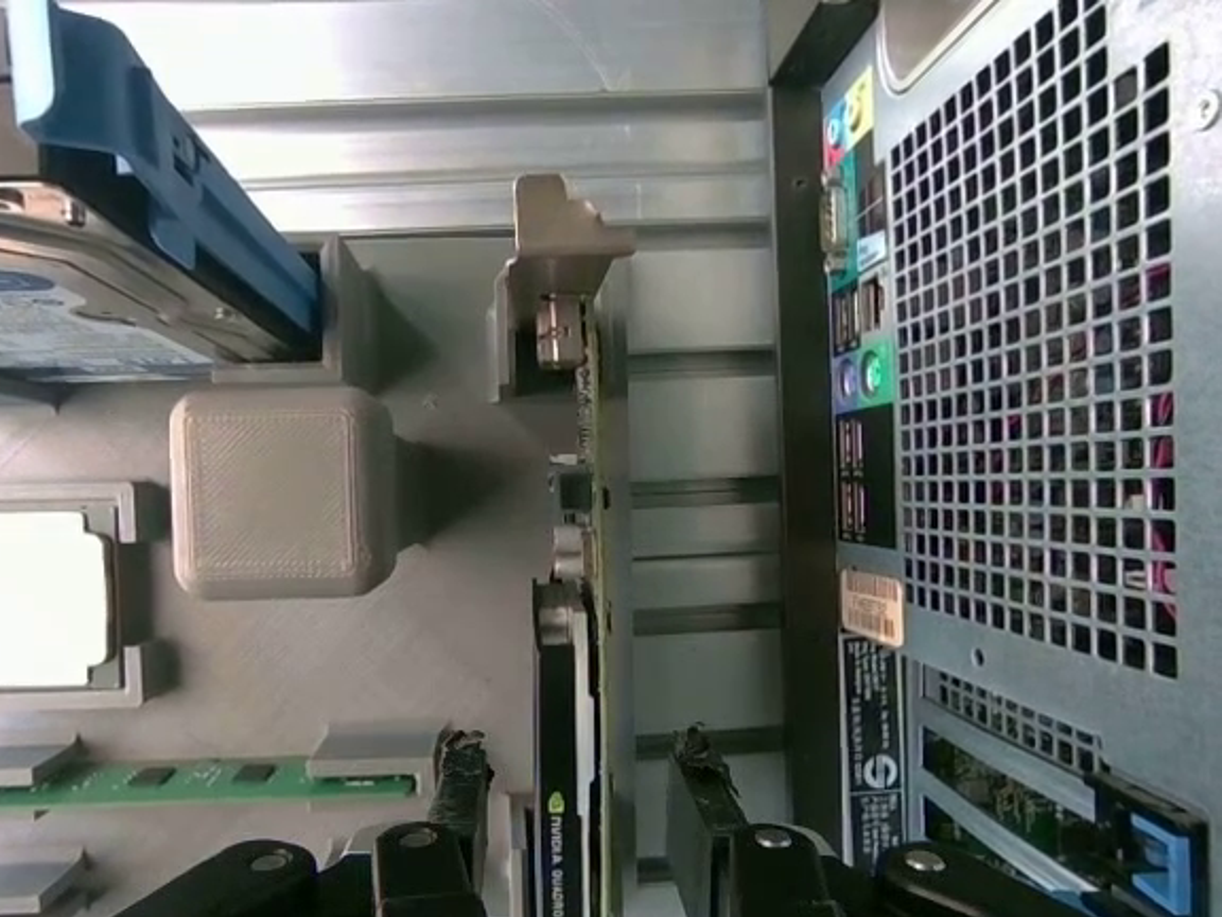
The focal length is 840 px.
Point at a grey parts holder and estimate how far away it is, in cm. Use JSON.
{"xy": [281, 468], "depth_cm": 11.3}
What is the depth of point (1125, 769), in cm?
13.2
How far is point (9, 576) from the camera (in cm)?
23.3
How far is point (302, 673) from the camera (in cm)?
25.4
